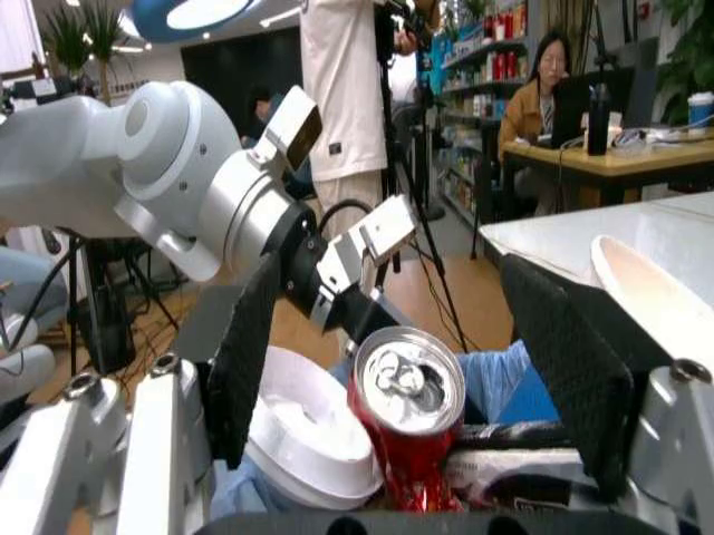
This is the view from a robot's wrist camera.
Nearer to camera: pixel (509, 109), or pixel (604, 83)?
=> Pixel (604, 83).
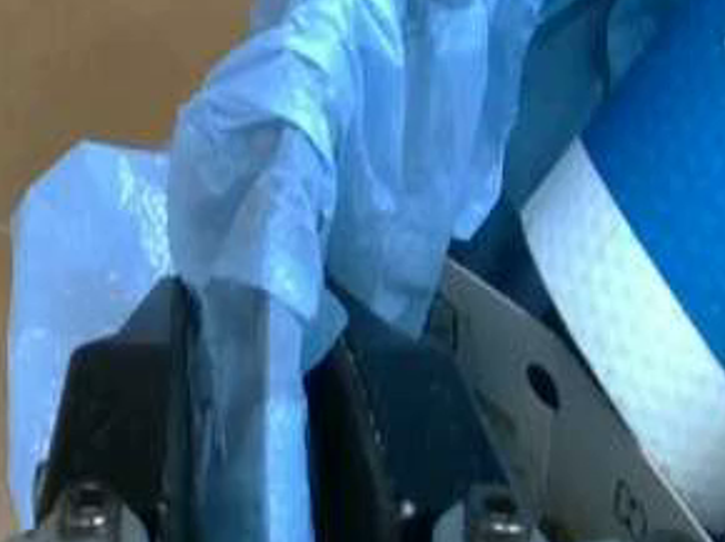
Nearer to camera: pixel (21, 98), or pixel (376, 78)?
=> Pixel (376, 78).
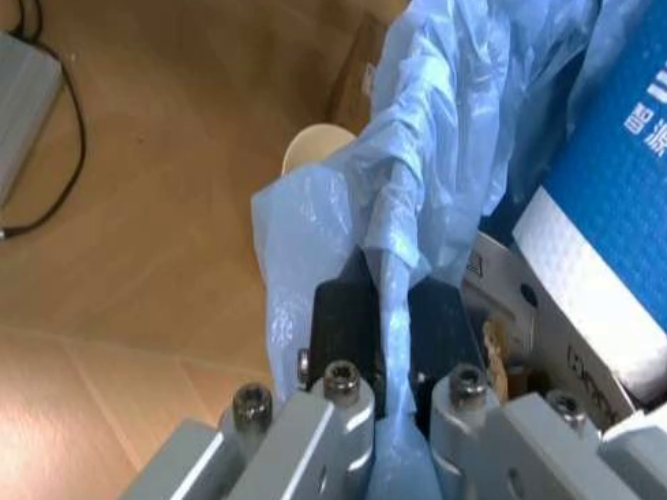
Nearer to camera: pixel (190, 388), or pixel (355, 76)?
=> Pixel (190, 388).
